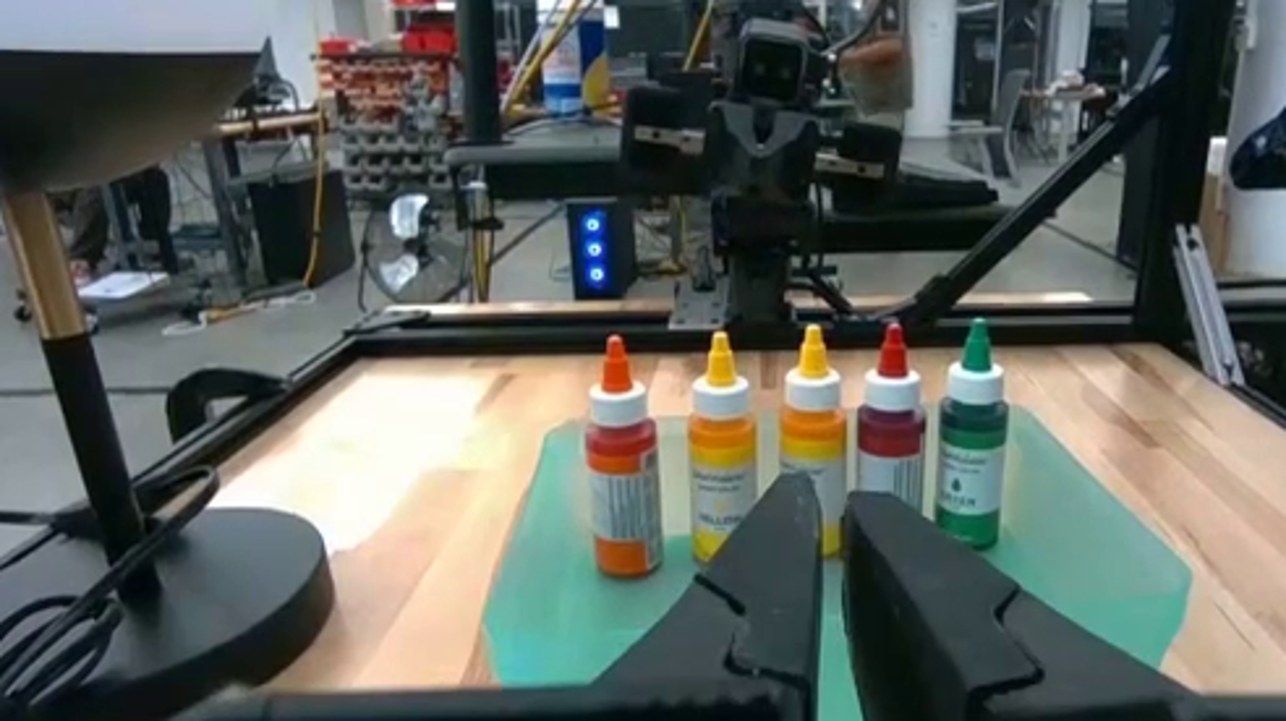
### teleop here, will the orange-topped bottle located at column 623, row 440 fit between the pads at 2 centimeters open? (yes/no)
No.

### Estimate depth: the orange-topped bottle located at column 623, row 440. Answer in centimetres.
42.0 centimeters or so.

